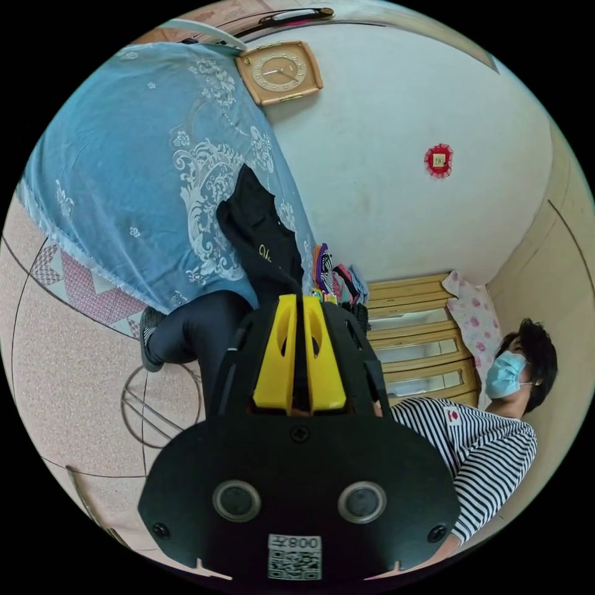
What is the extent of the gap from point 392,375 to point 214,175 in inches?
110.05

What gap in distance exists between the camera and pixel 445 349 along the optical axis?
203.6 centimetres

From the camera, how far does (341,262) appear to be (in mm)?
2485

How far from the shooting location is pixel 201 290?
50.6cm

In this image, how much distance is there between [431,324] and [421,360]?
59.3cm

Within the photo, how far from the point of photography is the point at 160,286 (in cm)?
45.2

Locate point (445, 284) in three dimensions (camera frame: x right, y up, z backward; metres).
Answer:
(2.445, 0.317, -2.316)

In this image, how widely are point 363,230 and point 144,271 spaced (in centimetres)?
211.6

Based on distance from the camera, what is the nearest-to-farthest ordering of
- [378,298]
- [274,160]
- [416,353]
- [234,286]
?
[234,286] < [274,160] < [416,353] < [378,298]

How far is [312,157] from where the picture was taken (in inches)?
47.33

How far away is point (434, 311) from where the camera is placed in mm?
2308

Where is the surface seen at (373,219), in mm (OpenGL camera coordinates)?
(841, 953, -1766)

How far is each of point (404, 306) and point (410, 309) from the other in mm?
113

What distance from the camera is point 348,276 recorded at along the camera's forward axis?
2429 mm

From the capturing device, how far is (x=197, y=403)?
38.94 inches

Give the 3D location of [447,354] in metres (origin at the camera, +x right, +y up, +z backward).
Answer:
(2.206, -0.765, -1.983)

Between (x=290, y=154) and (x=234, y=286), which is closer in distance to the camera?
(x=234, y=286)

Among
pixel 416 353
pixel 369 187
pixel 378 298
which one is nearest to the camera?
pixel 369 187

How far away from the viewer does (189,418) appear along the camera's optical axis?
91.5 centimetres

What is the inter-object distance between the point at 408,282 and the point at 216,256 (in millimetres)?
3017

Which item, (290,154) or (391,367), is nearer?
(290,154)

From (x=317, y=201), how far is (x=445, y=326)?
259.2 cm
